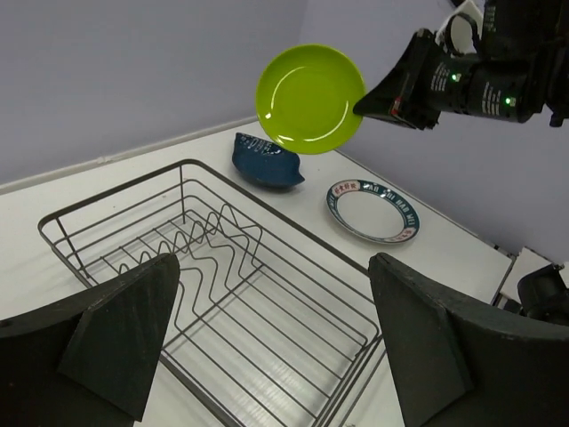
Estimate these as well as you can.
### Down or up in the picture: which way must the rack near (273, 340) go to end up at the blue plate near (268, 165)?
Up.

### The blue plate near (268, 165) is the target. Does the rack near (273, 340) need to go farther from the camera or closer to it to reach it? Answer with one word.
Farther.

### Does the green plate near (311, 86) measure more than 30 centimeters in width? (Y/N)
N.

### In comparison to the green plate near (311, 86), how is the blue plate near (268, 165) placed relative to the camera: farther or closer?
Farther.

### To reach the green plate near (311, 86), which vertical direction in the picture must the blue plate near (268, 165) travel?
Up.

